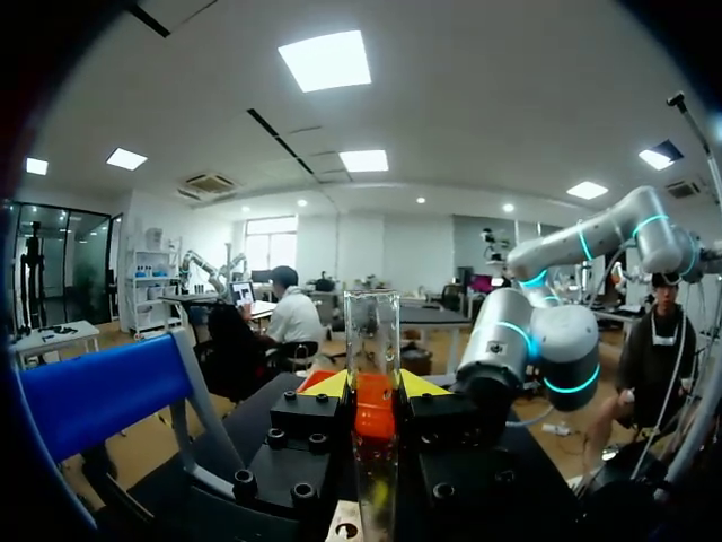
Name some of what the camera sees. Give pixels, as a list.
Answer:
- tube [372, 339]

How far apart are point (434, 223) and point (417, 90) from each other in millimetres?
3750

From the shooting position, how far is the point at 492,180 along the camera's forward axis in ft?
10.559

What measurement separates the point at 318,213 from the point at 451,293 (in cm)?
334.5

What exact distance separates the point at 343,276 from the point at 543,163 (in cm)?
430.4

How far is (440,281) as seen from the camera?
511.2 centimetres

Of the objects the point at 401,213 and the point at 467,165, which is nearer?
the point at 467,165

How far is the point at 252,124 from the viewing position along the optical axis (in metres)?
1.871

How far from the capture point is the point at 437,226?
16.825ft

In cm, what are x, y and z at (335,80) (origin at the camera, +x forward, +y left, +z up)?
(136.4, 29.2, 158.3)

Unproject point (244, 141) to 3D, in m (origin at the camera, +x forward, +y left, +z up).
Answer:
(2.163, 1.514, 1.661)

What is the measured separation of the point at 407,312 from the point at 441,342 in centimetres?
189.4

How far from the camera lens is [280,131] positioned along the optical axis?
209.6 cm

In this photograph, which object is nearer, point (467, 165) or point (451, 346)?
point (451, 346)

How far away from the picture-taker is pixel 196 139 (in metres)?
1.828

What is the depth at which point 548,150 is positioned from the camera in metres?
1.973

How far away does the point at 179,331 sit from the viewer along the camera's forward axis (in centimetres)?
19.7

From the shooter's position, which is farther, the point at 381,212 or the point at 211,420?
the point at 381,212
